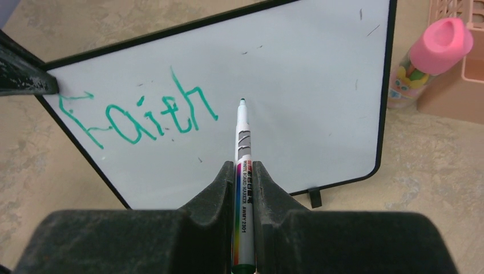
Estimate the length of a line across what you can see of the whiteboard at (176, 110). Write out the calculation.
Actual size: about 28.8 cm
Endpoints: (63, 126), (386, 83)
Size in the image = sqrt((386 - 63)^2 + (126 - 83)^2) = 326 px
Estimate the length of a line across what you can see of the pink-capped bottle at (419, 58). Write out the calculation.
Actual size: about 3.7 cm
Endpoints: (410, 48), (435, 76)
Size in the image = sqrt((435 - 410)^2 + (76 - 48)^2) = 38 px
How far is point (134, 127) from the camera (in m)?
0.22
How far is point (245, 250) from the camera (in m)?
0.10
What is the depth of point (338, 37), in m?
0.19
